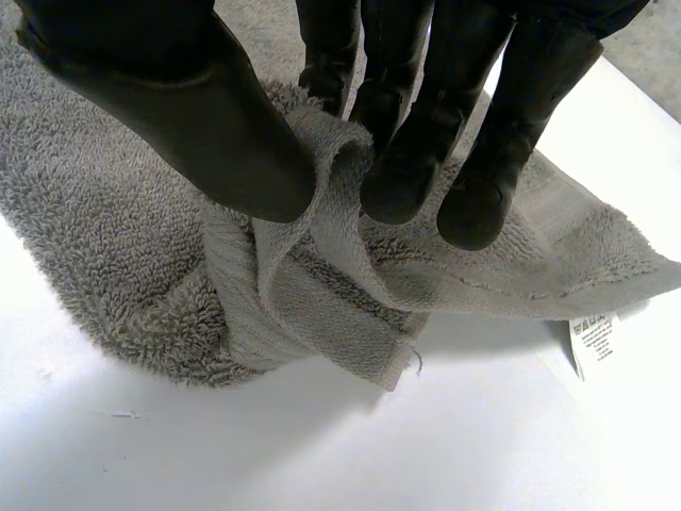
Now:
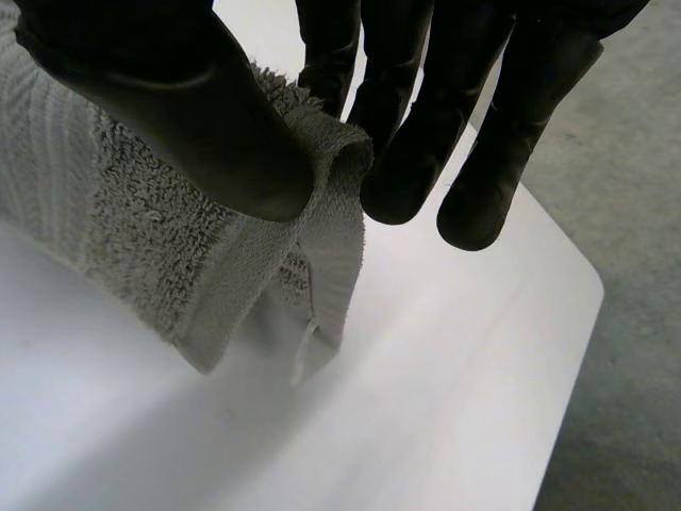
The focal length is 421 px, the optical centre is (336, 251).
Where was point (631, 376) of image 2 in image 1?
out of view
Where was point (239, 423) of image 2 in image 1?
out of view
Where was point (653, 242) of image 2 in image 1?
out of view
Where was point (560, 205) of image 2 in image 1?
out of view
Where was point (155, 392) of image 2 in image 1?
[285, 483]
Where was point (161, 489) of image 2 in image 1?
out of view
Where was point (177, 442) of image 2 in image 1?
out of view
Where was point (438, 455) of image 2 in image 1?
out of view
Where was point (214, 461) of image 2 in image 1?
out of view
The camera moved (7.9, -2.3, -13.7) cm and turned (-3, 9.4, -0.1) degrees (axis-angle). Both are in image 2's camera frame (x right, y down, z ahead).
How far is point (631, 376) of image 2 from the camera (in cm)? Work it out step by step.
Same point in image 1: out of view, so can't triangulate
Estimated depth ~ 75.2 cm
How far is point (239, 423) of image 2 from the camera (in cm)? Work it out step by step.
Same point in image 1: out of view, so can't triangulate
Estimated depth ~ 28.9 cm
